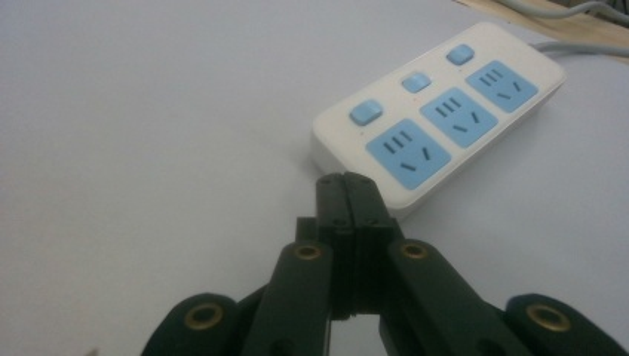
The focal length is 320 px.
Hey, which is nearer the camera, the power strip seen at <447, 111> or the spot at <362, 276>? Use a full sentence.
Comparing how far the power strip seen at <447, 111> and the spot at <362, 276> are from the camera, the nearer is the spot at <362, 276>.
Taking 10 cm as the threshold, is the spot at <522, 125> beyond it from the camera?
Yes.
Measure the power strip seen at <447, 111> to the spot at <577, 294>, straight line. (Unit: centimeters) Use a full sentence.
The segment joining the power strip seen at <447, 111> and the spot at <577, 294> has a length of 11.8 cm.
